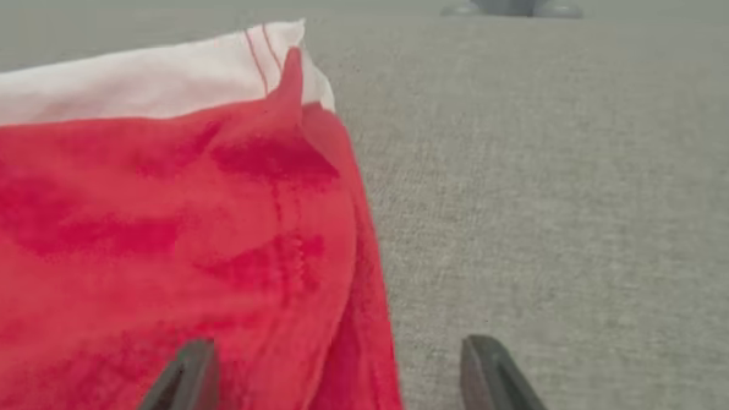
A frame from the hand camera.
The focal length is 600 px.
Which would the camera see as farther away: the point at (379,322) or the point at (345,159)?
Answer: the point at (345,159)
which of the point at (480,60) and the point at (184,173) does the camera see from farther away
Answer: the point at (480,60)
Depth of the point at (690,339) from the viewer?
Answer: 11.1 cm
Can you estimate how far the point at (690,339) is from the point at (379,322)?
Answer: 5.7 cm
